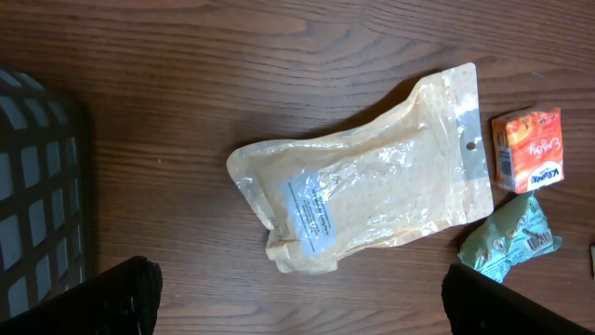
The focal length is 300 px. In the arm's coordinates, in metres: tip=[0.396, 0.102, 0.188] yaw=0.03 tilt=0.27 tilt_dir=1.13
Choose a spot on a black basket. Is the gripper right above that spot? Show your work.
Black basket: at (37, 187)
Going straight down, the gripper lands at: (273, 167)
Gap right in the image ≈ -0.143 m
Gap up in the image ≈ 0.003 m
Image right, in the arm's axes = (cos(yaw), sin(yaw)) = (cos(0.03), sin(0.03)) = (1.000, 0.030)
Image up, in the arm's axes = (-sin(yaw), cos(yaw)) = (-0.030, 1.000)
Move = gap right · image right + gap up · image up = -0.143 · (1.000, 0.030) + 0.003 · (-0.030, 1.000) = (-0.143, -0.001) m
Goal = tip + move = (0.396, 0.102) + (-0.143, -0.001) = (0.253, 0.101) m
Length of the move = √((-0.143)² + (-0.001)²) = 0.143 m
Lined up (within 0.02 m)? 0.143 ≥ 0.02, so no
